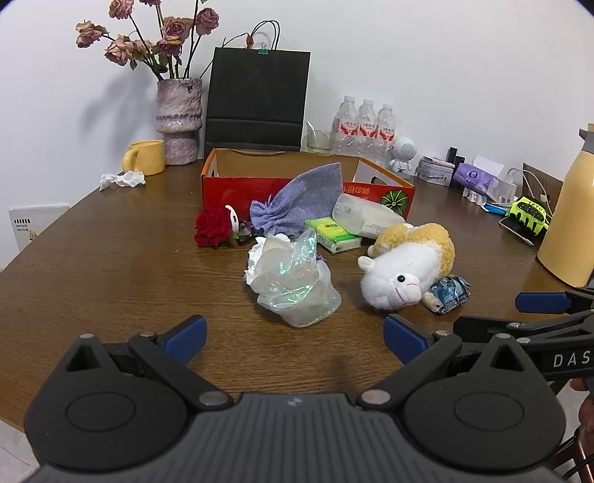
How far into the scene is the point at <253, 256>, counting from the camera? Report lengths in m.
Depth: 0.242 metres.
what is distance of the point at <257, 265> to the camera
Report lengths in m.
That's 0.233 metres.
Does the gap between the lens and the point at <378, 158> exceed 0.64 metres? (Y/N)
Y
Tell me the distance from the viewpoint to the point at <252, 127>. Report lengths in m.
0.665 metres.
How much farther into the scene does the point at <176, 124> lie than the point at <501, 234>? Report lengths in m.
Estimated 0.113 metres.
